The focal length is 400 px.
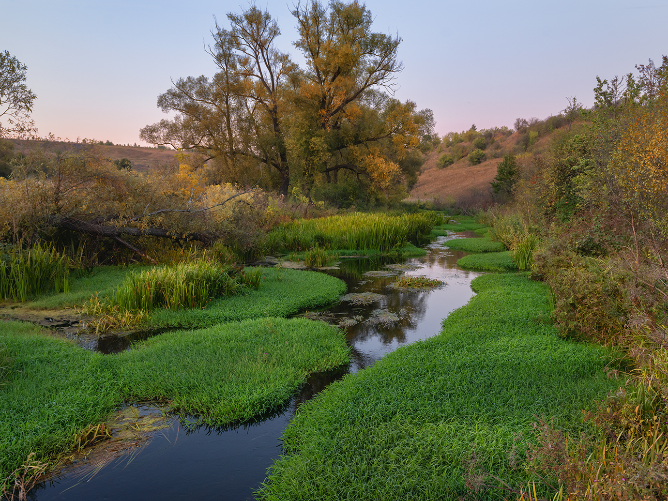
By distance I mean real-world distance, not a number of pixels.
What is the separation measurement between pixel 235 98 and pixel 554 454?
1088 inches

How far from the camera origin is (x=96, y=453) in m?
3.21

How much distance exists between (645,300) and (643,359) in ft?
3.54

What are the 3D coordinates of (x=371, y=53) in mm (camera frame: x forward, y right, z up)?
(25088, 2385, 12308)

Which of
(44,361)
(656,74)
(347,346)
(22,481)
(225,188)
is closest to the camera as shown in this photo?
(22,481)

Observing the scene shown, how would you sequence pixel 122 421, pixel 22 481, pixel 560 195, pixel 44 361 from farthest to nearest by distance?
1. pixel 560 195
2. pixel 44 361
3. pixel 122 421
4. pixel 22 481

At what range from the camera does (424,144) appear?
34.3m

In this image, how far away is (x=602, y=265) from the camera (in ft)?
18.9

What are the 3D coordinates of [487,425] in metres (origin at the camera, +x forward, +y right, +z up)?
(3.15, 1.21, -1.38)

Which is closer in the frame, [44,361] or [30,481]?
[30,481]

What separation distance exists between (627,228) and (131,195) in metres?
9.84

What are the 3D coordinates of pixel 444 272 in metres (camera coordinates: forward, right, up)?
(11.04, 3.04, -0.61)

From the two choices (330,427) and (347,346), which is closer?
(330,427)

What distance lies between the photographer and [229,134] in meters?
25.7

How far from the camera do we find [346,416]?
345cm

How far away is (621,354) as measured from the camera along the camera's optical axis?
4.46 metres

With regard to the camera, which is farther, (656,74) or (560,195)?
(560,195)

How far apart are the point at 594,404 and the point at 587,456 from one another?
2.54 ft

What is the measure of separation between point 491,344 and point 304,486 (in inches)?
128

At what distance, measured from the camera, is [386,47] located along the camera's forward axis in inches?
971

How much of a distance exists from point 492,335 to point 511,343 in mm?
479

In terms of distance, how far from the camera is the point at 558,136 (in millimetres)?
21706

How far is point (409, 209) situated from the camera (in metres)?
28.4
